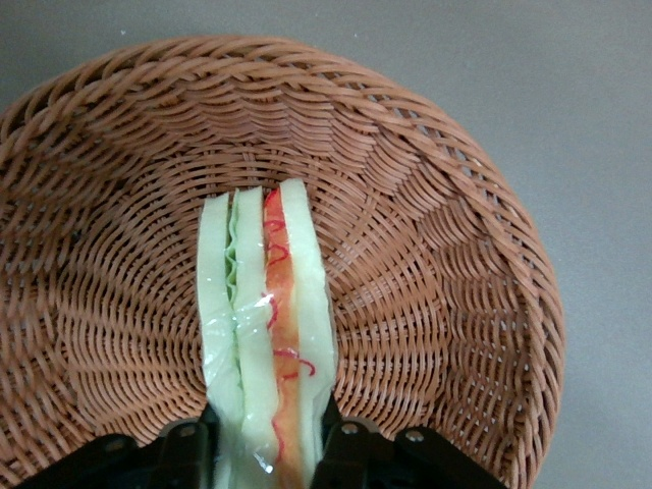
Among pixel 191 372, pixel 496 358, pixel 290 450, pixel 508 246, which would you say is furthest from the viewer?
pixel 191 372

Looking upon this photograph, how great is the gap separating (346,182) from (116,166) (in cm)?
11.2

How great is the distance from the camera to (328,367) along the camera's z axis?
0.13 meters

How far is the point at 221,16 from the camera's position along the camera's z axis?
7.71 inches

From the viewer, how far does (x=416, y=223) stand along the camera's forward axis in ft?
0.66

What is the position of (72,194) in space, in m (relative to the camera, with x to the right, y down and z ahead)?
(-0.122, -0.027, 0.187)

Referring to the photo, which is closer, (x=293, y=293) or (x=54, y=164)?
(x=293, y=293)

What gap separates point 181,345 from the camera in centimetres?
21.7

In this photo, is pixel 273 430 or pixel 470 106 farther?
pixel 470 106

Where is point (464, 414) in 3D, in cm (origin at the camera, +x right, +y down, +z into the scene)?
(7.1, 8.7, 20.8)

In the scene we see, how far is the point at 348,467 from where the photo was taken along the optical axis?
0.305 ft

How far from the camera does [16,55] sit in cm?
19.9

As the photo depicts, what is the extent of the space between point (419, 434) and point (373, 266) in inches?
4.18

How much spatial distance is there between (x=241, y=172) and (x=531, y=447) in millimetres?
185

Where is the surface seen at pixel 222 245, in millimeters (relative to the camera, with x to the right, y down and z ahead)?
(-39, -2, 147)

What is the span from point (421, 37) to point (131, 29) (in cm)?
14.5

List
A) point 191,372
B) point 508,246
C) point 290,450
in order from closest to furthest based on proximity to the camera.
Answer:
point 290,450 < point 508,246 < point 191,372

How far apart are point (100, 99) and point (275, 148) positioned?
0.246 ft

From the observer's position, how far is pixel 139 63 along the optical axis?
0.15m

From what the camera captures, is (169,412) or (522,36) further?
(169,412)

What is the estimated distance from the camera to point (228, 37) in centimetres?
14.5

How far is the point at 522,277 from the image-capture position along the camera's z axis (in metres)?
0.16

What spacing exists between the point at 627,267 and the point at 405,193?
0.467 feet
